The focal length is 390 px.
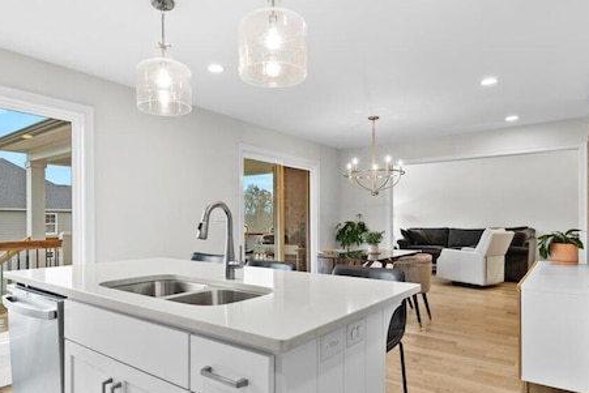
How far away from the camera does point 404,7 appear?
8.07 feet

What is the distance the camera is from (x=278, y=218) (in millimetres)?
5955

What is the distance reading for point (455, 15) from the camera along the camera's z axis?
8.47 feet

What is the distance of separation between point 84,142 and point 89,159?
0.48ft

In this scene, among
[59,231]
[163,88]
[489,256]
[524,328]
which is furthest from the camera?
[489,256]

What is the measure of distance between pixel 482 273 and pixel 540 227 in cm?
282

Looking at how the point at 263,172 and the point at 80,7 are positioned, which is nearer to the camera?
the point at 80,7

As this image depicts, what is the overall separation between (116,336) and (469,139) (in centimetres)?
558

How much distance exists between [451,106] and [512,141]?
61.8 inches

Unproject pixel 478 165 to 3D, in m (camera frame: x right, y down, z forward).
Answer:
(4.12, -0.67, 9.14)

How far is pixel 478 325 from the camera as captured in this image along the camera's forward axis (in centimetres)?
428

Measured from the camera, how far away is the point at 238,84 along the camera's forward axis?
3.72 meters

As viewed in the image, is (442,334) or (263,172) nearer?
(442,334)

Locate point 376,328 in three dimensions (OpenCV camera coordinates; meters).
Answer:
(0.29, 0.48, 1.39)

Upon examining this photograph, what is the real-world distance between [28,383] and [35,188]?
1885 millimetres

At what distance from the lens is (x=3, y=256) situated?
3.09 meters

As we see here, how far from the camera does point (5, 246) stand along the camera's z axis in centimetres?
304

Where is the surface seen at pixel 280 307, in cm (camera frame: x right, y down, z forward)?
(-5, 36, 123)

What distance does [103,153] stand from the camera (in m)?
3.40

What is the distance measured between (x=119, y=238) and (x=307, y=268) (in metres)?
3.68

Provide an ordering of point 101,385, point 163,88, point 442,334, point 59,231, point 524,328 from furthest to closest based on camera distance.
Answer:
point 442,334, point 59,231, point 524,328, point 163,88, point 101,385

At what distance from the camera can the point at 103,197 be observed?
3371 millimetres
